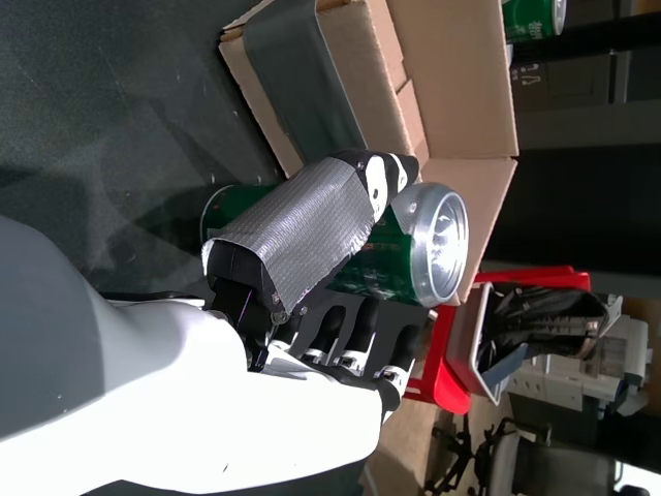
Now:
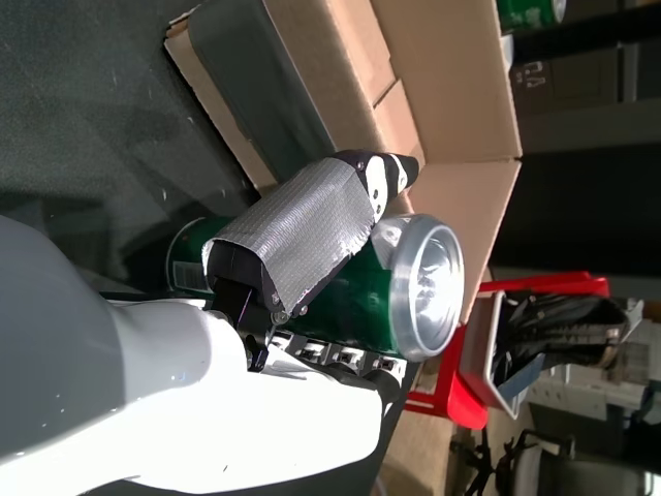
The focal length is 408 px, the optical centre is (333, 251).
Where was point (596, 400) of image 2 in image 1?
[573, 391]
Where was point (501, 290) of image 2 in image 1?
[489, 282]
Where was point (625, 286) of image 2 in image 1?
[606, 282]
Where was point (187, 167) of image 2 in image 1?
[231, 156]
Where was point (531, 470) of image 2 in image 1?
[509, 456]
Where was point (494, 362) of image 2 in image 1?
[479, 350]
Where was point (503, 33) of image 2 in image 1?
[507, 42]
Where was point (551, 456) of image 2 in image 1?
[528, 442]
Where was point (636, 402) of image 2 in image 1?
[611, 394]
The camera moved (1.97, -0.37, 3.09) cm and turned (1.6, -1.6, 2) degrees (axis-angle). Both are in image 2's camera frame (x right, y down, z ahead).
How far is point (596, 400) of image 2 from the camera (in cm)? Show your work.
Same point in image 1: (573, 391)
Lens distortion: small
With the camera's turn undone = (573, 391) rotated by (-1.6, 1.6, -2) degrees = (596, 397)
Disparity in y = 397 − 400 = -3 px, too small to triangulate
Estimated depth ≈ 328.8 cm
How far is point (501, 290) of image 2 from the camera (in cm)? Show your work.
Same point in image 1: (489, 282)
Lens distortion: small
With the camera's turn undone = (489, 282) rotated by (-1.6, 1.6, -2) degrees = (504, 288)
Disparity in x = 504 − 501 = 3 px, too small to triangulate
Estimated depth ≈ 120.9 cm
